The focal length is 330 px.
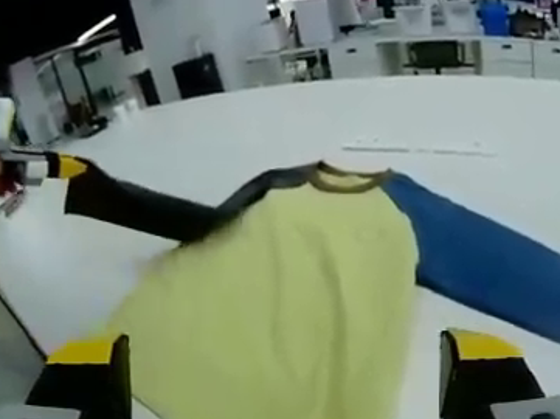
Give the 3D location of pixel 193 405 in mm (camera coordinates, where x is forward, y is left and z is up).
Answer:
(246, 77, -174)

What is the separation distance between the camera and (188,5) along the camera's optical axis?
257.3 cm

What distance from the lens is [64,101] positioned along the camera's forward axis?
559.5 centimetres

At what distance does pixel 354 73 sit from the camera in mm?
2293

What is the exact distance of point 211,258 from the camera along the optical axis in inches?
16.54

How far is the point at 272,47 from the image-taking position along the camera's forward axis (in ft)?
8.345

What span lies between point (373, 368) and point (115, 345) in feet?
0.674

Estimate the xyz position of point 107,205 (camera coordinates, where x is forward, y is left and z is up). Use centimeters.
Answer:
(40.9, 23.7, 0.3)

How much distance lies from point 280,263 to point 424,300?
0.169 m

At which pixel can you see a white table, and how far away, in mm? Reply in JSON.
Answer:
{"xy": [539, 155], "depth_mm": 428}

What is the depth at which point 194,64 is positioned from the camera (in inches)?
103.67

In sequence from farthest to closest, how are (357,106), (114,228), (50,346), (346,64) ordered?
(346,64), (357,106), (114,228), (50,346)

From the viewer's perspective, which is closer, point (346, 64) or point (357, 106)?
point (357, 106)

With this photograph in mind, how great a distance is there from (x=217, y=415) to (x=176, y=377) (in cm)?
6.2

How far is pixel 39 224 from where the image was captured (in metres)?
0.687

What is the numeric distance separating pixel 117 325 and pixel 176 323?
0.084 meters

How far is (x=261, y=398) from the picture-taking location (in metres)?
0.244
